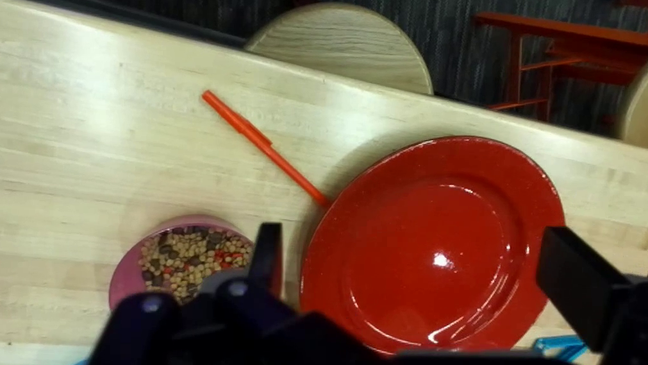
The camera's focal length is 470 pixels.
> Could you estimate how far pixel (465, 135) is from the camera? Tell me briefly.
The camera is 41.1 cm from pixel (465, 135).
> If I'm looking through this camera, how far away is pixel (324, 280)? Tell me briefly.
Somewhere near 40.8 cm.
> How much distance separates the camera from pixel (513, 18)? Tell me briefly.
Roughly 123.9 cm from the viewpoint.
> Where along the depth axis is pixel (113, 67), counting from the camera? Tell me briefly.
33.0 cm or so.
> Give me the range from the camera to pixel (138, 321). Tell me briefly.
Looks like 9.9 cm.
